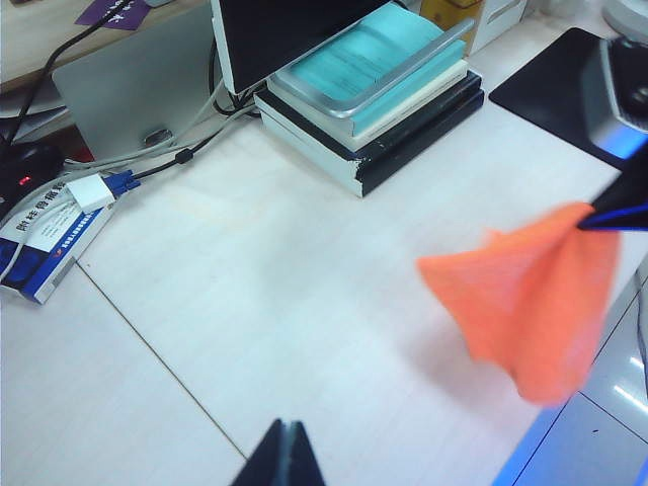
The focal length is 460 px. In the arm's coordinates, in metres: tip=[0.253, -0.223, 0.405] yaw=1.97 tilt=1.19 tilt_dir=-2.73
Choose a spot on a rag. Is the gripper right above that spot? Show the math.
Rag: at (527, 295)
Where the gripper would land: below the image
Gap right in the image ≈ 0.161 m
Gap up in the image ≈ 0.179 m
Image right, in the arm's axes = (cos(yaw), sin(yaw)) = (cos(1.97), sin(1.97)) = (-0.389, 0.921)
Image up, in the arm's axes = (-sin(yaw), cos(yaw)) = (-0.921, -0.389)
Move = gap right * image right + gap up * image up = 0.161 * (-0.389, 0.921) + 0.179 * (-0.921, -0.389) = (-0.227, 0.079) m
Goal = tip + move = (0.253, -0.223) + (-0.227, 0.079) = (0.026, -0.144) m
Distance to move = sqrt((-0.227)^2 + 0.079^2) = 0.240 m
Lined up (within 0.02 m)? 0.240 >= 0.02, so no
